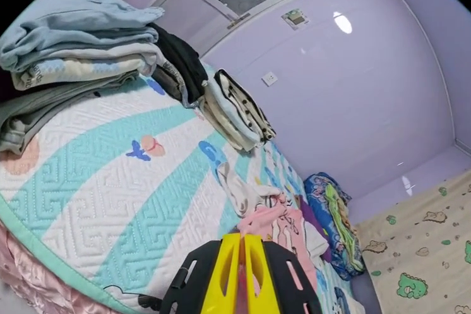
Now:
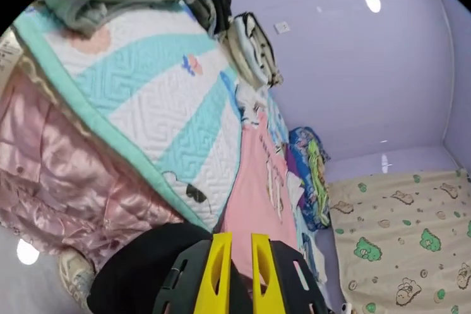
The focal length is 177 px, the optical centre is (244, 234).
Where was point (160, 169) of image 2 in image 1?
[99, 284]
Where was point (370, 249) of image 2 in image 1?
[414, 284]
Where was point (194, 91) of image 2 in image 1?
[145, 180]
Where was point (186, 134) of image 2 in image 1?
[129, 238]
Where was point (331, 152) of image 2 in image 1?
[350, 192]
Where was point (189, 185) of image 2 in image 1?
[141, 295]
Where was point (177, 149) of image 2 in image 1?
[118, 258]
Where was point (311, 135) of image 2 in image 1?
[326, 180]
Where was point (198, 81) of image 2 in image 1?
[154, 166]
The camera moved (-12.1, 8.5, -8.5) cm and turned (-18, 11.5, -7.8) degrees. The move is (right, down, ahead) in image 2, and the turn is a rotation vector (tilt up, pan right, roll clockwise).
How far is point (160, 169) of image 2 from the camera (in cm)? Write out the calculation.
In image 1: (99, 284)
Lens distortion: too large to triangulate
Depth by eye ≈ 25.0 cm
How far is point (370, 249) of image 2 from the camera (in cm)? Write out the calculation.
In image 1: (414, 284)
Lens distortion: too large to triangulate
Depth by eye ≈ 167.6 cm
